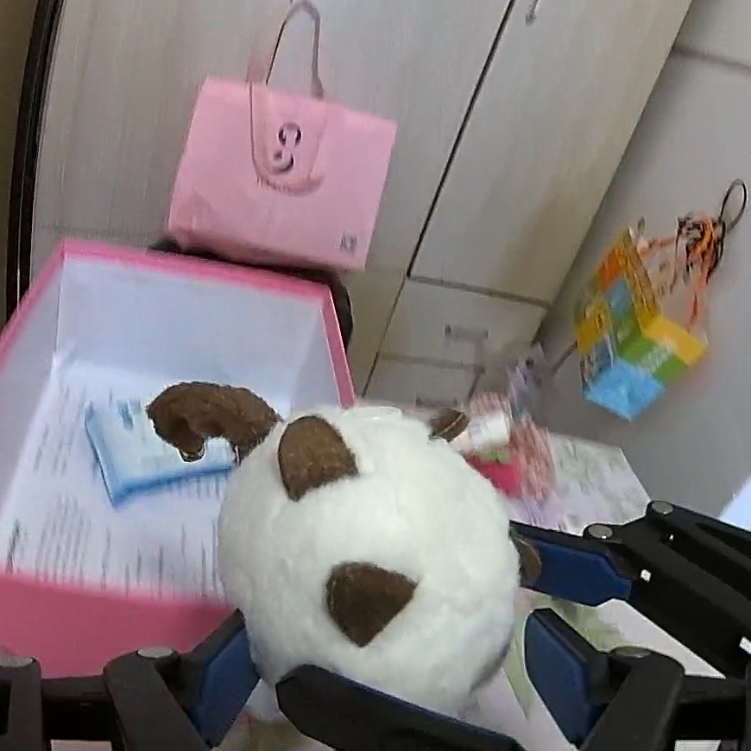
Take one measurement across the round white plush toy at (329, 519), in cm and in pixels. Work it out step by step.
Real size ≈ 5.8 cm
Endpoints: (307, 664), (347, 408)
Size in pixels = √((347 − 307)² + (664 − 408)²) = 259 px
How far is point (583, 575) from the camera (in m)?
0.17
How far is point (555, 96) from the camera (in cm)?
100.6
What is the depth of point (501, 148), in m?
1.06
